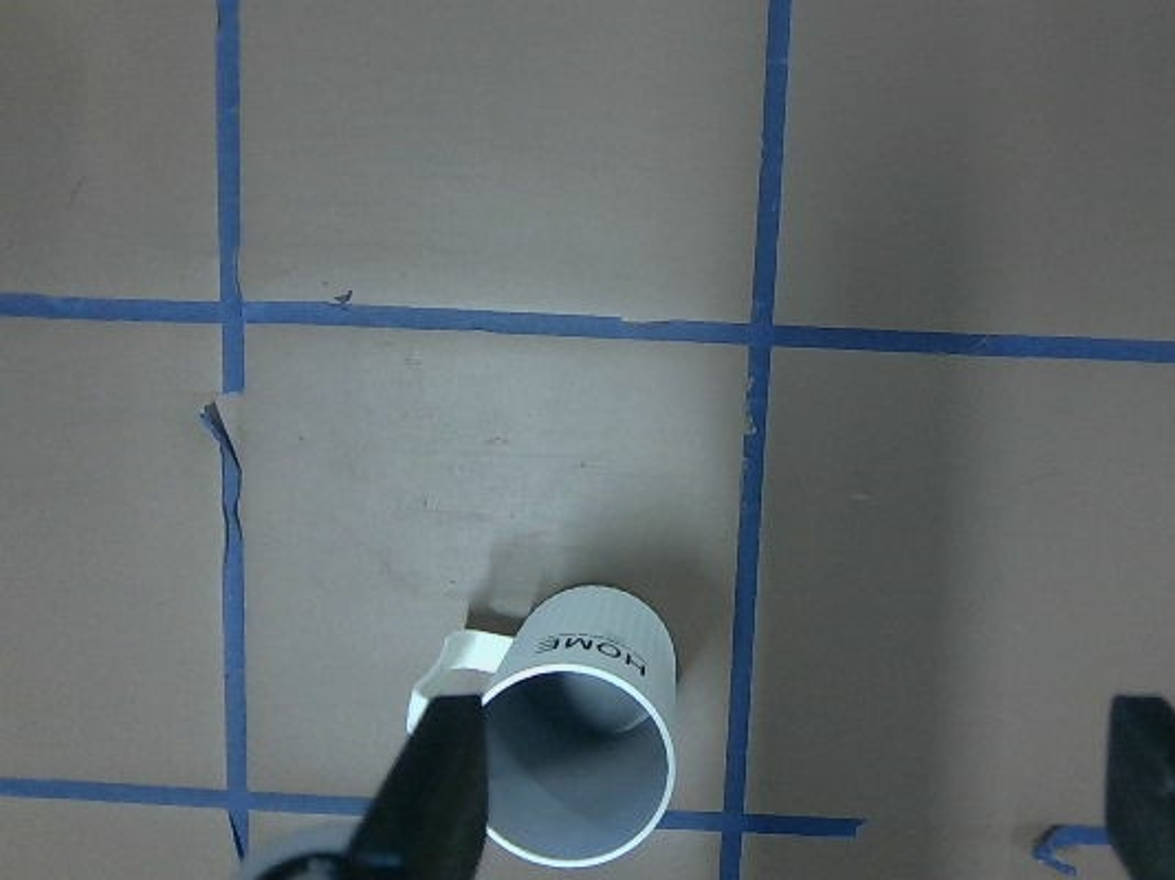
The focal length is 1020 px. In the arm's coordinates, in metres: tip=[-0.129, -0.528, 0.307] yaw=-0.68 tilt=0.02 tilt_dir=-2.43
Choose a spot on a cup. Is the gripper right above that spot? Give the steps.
Cup: at (579, 694)
Spot straight below the gripper: (739, 397)
Error right in the picture ≈ -0.076 m
Error up in the picture ≈ -0.141 m
Picture right, in the arm's axes = (cos(yaw), sin(yaw)) = (cos(-0.68), sin(-0.68)) = (0.778, -0.629)
Picture up, in the arm's axes = (-sin(yaw), cos(yaw)) = (0.629, 0.778)
Move = error right × picture right + error up × picture up = -0.076 × (0.778, -0.629) + (-0.141) × (0.629, 0.778) = (-0.148, -0.062) m
Goal = tip + move = (-0.129, -0.528) + (-0.148, -0.062) = (-0.277, -0.590) m
Length of the move = √((-0.148)² + (-0.062)²) = 0.160 m
Lined up (within 0.02 m)? 0.160 ≥ 0.02, so no
